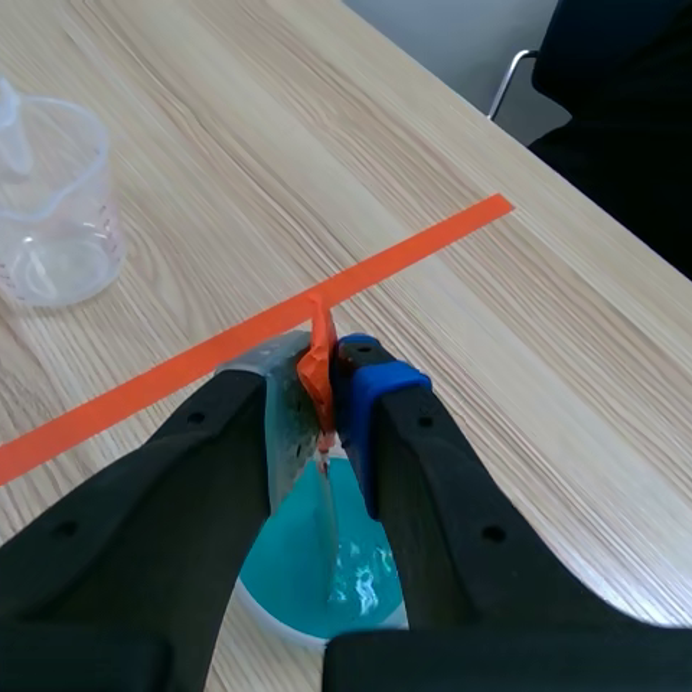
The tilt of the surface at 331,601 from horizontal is 7 degrees.
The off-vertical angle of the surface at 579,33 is 2 degrees.
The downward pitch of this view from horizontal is 57 degrees.
